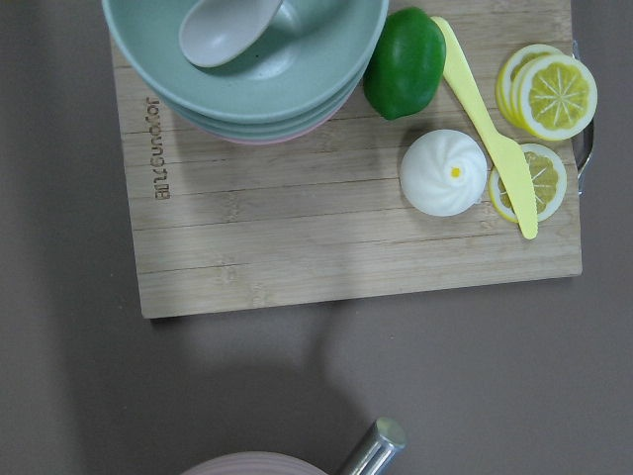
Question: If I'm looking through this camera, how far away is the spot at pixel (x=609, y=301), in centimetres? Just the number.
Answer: 37

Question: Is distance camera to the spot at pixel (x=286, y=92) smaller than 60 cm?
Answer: yep

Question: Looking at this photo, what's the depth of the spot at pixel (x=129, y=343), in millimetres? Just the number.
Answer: 342

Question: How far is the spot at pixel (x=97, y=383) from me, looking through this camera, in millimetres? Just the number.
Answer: 343

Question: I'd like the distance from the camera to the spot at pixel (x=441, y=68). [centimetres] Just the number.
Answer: 29

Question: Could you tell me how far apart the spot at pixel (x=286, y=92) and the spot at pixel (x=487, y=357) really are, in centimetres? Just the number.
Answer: 26

